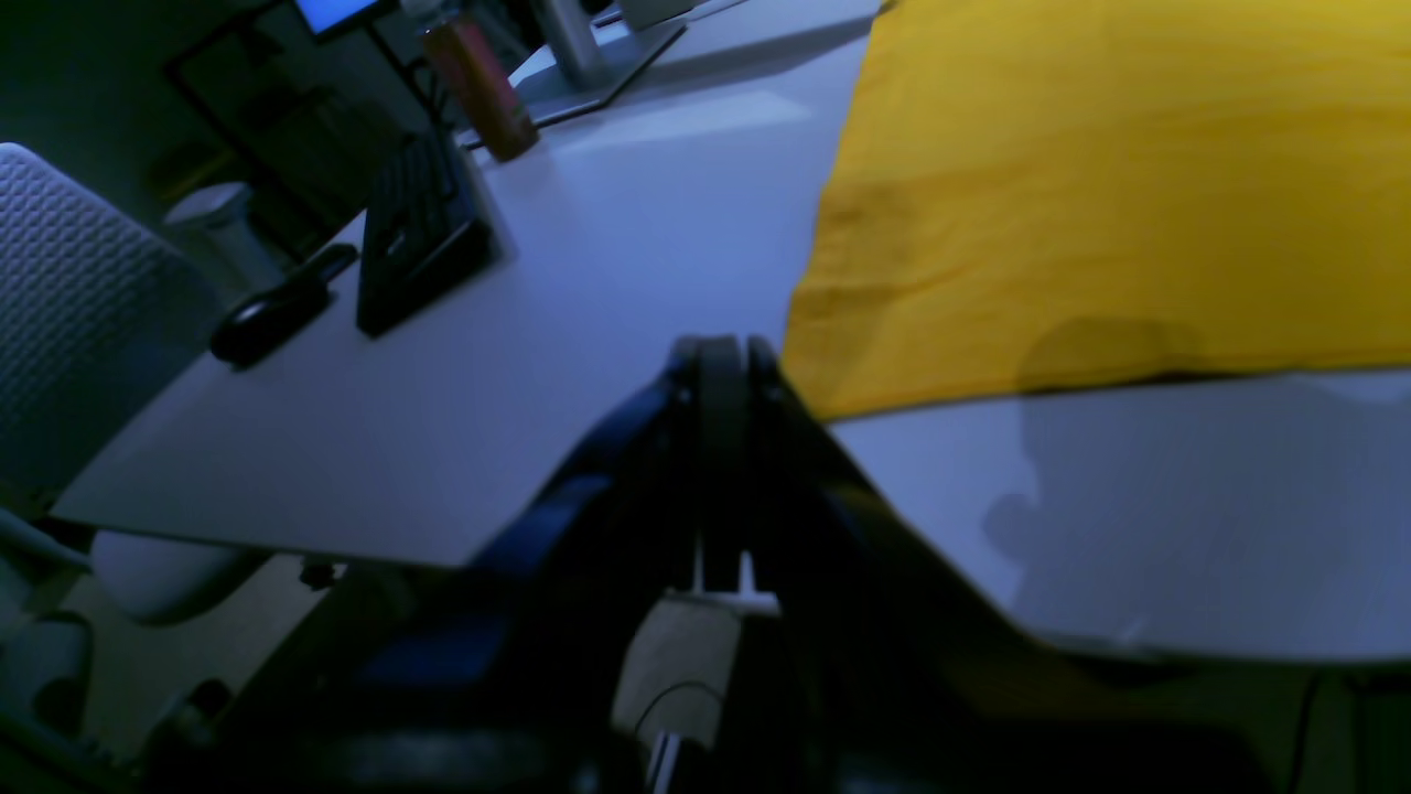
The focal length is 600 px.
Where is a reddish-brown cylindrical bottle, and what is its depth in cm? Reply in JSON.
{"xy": [478, 82], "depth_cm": 57.9}
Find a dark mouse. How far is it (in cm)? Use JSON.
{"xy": [271, 314], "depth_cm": 52.0}
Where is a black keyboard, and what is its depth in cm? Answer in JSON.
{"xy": [421, 231], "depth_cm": 47.7}
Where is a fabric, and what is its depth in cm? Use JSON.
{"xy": [1103, 201], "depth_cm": 24.4}
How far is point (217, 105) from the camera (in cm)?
230.5
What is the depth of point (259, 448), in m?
0.396
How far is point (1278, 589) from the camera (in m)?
0.138
